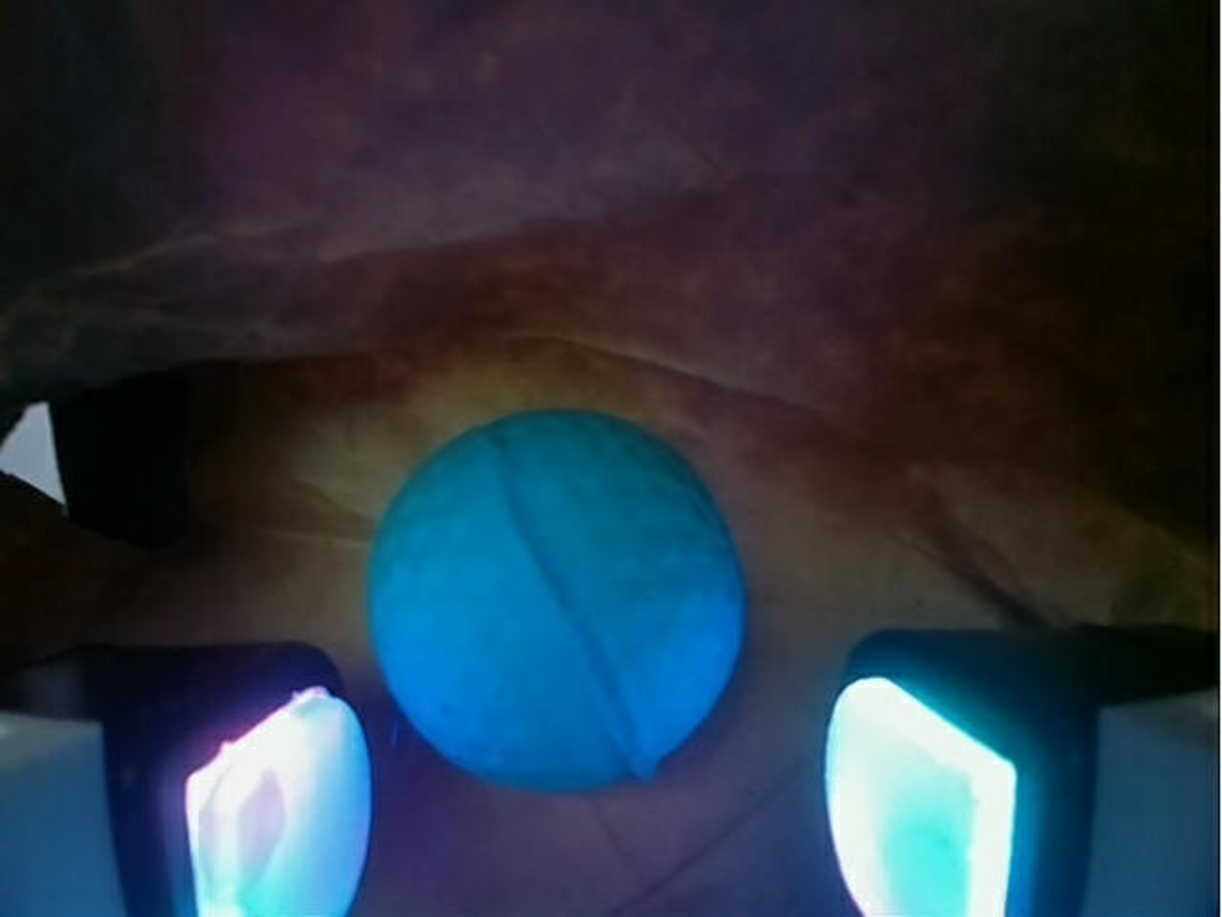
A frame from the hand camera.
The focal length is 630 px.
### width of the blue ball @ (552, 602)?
Approx. 3.8 cm

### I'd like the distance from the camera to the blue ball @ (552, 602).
Approx. 5.5 cm

